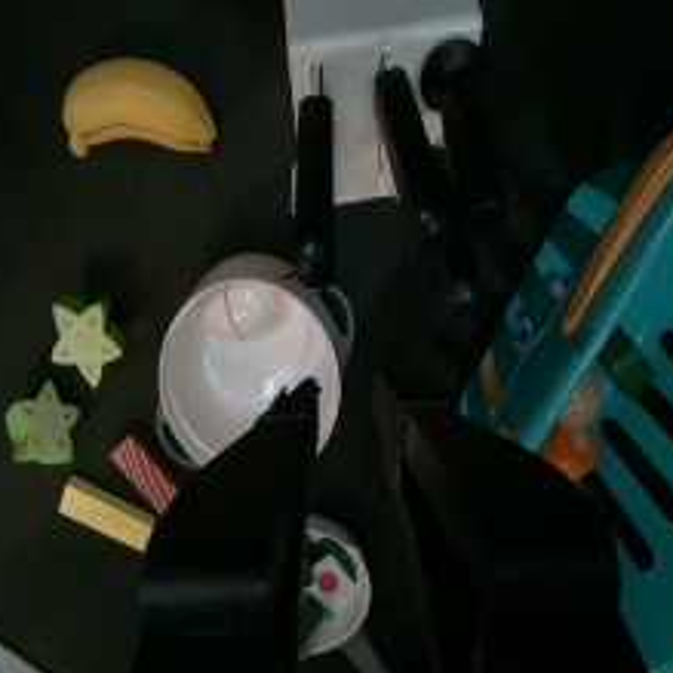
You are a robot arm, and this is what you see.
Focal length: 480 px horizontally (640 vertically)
Q: I'd like the distance from the camera to the bowl at pixel x=241, y=364. Answer in a sentence.
A: Relative to the camera, the bowl at pixel x=241, y=364 sits at a depth of 330 mm.
Q: How far away from the viewer does the flat-lying starfruit at pixel x=47, y=425 sit? Answer in a sentence.
A: Judging by eye, the flat-lying starfruit at pixel x=47, y=425 is 346 mm from the camera.
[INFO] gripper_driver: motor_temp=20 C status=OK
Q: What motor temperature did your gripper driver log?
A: The logged motor temperature was 20 C.
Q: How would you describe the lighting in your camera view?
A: Dim, with dark shadows.
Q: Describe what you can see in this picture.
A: Your dark gripper is above a black surface with a toy banana, star-shaped green slices, small blocks, a white pot, a smaller white pan, a rack of black-handled utensils and a teal basket.
Q: Tell me which of the spot at pixel x=594, y=179 and the spot at pixel x=26, y=428 sits nearer to the lens. Answer in a sentence.
A: For the spot at pixel x=594, y=179 versus the spot at pixel x=26, y=428, closer to the camera is the spot at pixel x=594, y=179.
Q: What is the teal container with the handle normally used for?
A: It is normally used for holding and carrying things.
